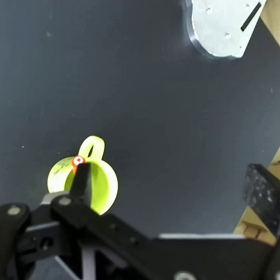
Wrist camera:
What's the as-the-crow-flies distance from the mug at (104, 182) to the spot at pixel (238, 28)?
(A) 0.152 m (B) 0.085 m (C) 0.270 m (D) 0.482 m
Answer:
(D)
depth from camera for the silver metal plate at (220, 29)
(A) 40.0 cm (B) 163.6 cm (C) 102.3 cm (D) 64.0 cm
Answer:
(D)
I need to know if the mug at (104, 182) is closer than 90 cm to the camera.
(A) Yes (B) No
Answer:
(A)
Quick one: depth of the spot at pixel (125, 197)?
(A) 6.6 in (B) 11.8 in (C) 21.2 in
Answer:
(C)
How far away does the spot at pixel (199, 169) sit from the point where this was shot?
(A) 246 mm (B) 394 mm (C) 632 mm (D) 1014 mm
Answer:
(C)
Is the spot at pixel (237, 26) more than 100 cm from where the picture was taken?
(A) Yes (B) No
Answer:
(B)
